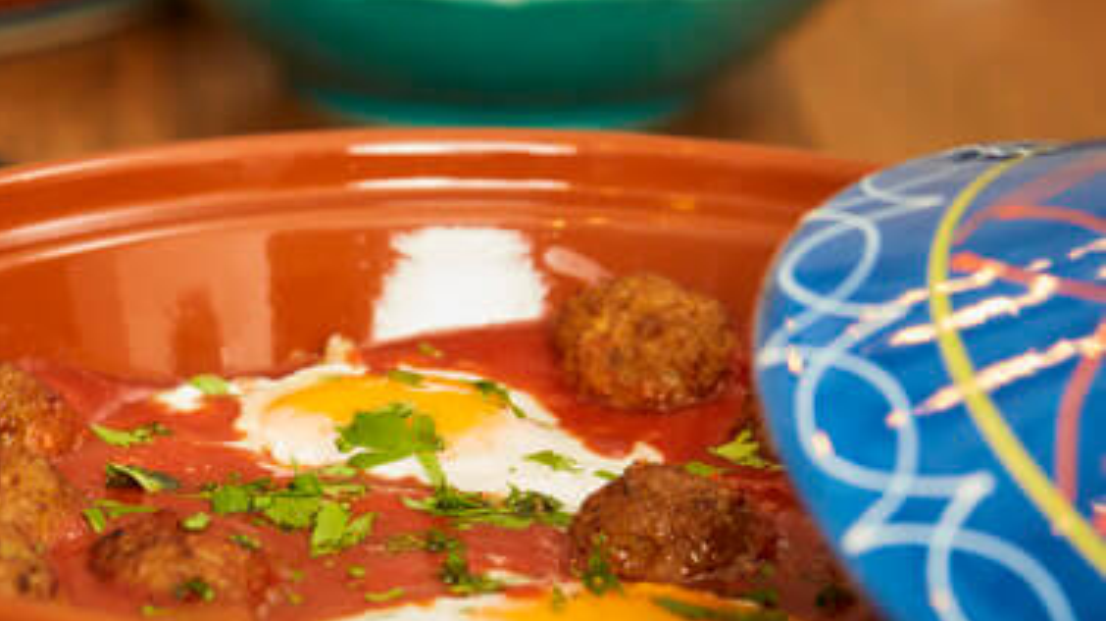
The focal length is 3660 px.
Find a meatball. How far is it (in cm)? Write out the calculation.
Position in the image: (669, 531)
Opposite edges: (572, 525), (772, 537)
Span in pixels = sqrt((772 - 572)**2 + (537 - 525)**2) = 200 px
Actual span ~ 3.1 cm
Depth = focal length * actual span / span in pixels = 3660 * 3.1 / 200 = 56.7 cm
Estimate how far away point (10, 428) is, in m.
0.601
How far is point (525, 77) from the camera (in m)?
0.841
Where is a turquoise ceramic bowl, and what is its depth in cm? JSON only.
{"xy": [522, 30], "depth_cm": 82.5}
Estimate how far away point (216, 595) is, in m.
0.555
